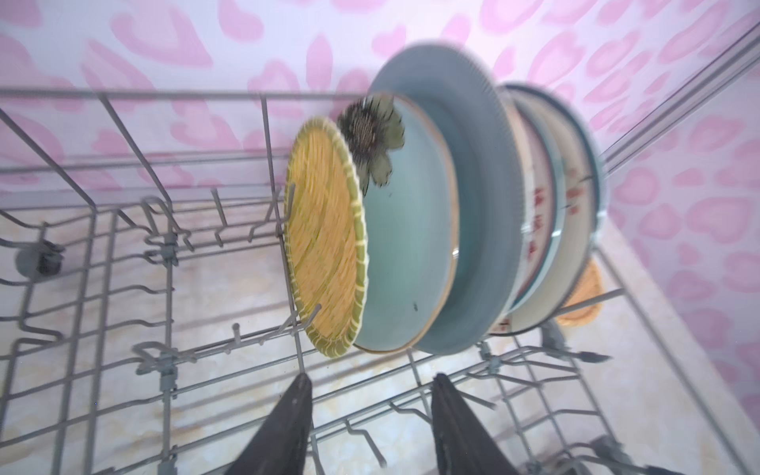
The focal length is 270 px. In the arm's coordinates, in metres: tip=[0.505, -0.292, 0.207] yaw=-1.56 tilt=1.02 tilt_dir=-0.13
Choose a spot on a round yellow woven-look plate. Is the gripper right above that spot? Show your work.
Round yellow woven-look plate: at (325, 226)
Spot straight below the gripper: (321, 403)
Error right in the image: about -0.017 m
Error up in the image: about 0.112 m
Image right, in the arm's axes = (cos(yaw), sin(yaw)) = (cos(-1.56), sin(-1.56)) = (0.011, -1.000)
Image up, in the arm's axes = (-sin(yaw), cos(yaw)) = (1.000, 0.011)
Move = error right * image right + error up * image up = -0.017 * (0.011, -1.000) + 0.112 * (1.000, 0.011) = (0.112, 0.018) m
New position = tip + move = (0.505, -0.292) + (0.112, 0.018) = (0.617, -0.274) m
Length of the move = sqrt(0.112^2 + 0.018^2) = 0.113 m
Lined up (within 0.02 m)? 0.113 >= 0.02, so no
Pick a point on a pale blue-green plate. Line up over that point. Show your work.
Pale blue-green plate: at (413, 208)
Spot straight below the gripper: (321, 403)
Error right in the image: about 0.041 m
Error up in the image: about 0.108 m
Image right, in the arm's axes = (cos(yaw), sin(yaw)) = (cos(-1.56), sin(-1.56)) = (0.011, -1.000)
Image up, in the arm's axes = (-sin(yaw), cos(yaw)) = (1.000, 0.011)
Move = error right * image right + error up * image up = 0.041 * (0.011, -1.000) + 0.108 * (1.000, 0.011) = (0.108, -0.040) m
New position = tip + move = (0.505, -0.292) + (0.108, -0.040) = (0.613, -0.332) m
Length of the move = sqrt(0.108^2 + (-0.040)^2) = 0.115 m
Lined up before the move (within 0.02 m)? 0.115 >= 0.02, so no
